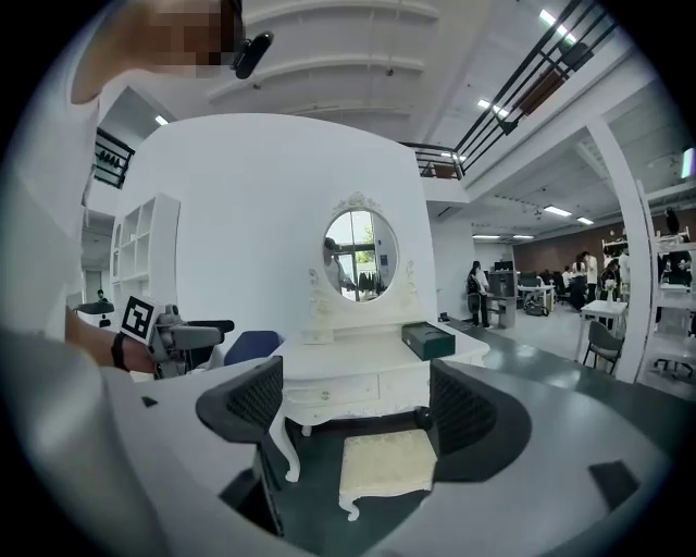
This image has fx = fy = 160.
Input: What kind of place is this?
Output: a large open indoor workspace
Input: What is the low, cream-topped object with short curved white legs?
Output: a stool
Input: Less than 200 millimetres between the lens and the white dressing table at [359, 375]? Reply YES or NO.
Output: NO
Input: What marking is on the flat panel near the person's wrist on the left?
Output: a black and white square marker pattern
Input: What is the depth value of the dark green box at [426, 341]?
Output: about 546 millimetres
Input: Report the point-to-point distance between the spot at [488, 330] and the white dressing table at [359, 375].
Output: about 3743 millimetres
